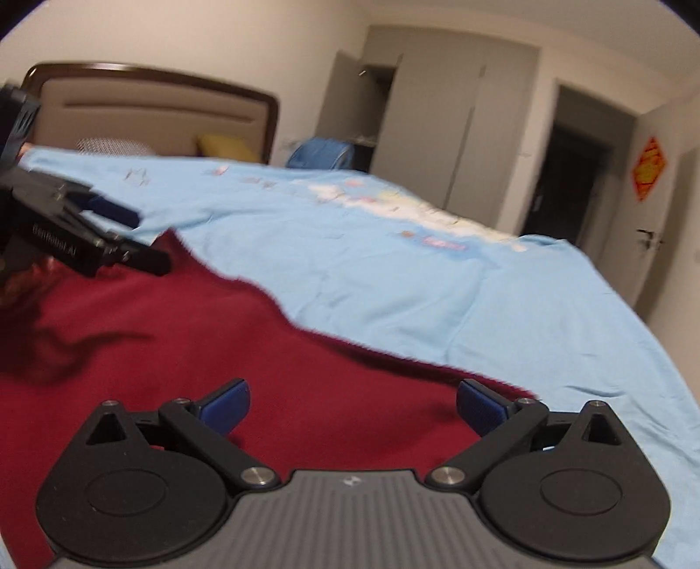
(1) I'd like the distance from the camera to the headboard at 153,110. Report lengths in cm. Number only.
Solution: 128
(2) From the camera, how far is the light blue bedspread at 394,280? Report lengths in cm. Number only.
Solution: 45
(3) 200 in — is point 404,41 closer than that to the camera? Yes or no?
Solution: yes
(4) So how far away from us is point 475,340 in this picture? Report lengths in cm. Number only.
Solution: 34
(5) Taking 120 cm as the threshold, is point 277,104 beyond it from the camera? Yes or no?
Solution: yes
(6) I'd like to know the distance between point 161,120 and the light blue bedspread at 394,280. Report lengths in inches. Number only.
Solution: 68
